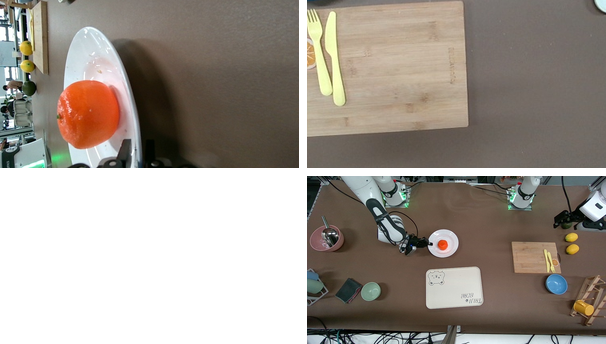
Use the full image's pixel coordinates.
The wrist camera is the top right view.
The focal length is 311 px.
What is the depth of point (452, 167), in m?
0.617
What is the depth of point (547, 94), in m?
0.597
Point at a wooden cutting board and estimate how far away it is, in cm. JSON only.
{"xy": [394, 67], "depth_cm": 57.0}
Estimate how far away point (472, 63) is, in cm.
58.5
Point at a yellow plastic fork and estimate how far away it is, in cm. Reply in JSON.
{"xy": [317, 50], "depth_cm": 55.6}
